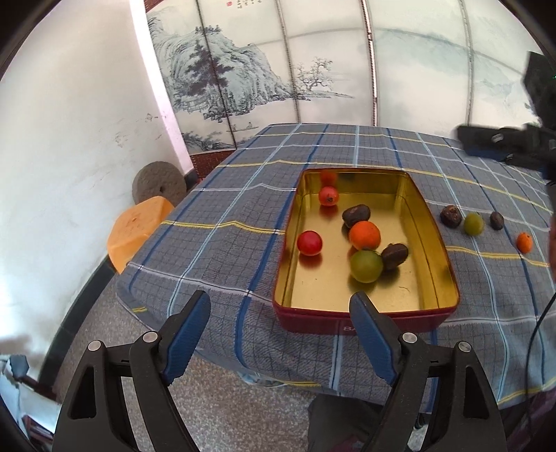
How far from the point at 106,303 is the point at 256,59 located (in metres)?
1.766

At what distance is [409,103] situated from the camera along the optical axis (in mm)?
695

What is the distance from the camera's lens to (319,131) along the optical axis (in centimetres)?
60.1

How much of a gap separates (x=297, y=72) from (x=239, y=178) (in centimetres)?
92.3

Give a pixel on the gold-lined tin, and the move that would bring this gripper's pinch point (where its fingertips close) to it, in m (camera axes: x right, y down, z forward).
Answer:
(429,222), offset (0.184, -0.050, 0.083)

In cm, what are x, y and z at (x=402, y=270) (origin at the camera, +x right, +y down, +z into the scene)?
(14.7, 4.1, 22.0)

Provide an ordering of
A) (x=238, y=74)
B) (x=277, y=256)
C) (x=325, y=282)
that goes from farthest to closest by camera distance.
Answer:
(x=238, y=74) > (x=277, y=256) > (x=325, y=282)

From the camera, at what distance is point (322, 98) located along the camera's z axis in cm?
94.4

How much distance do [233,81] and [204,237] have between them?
122.6cm

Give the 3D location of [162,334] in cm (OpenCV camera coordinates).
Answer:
(-4.7, 4.0, 7.0)

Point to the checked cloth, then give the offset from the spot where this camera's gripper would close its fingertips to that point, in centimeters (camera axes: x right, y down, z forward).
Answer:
(229, 208), offset (-8.6, -8.1, 23.6)

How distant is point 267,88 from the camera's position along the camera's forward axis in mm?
1052

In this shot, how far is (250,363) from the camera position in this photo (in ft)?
0.630

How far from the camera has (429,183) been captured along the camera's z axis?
1.096 feet

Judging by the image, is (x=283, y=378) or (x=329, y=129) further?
(x=329, y=129)

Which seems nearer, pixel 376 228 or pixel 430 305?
pixel 430 305

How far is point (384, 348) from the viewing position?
0.066m

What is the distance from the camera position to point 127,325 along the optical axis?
34.93 inches

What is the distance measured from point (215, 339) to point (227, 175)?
363mm
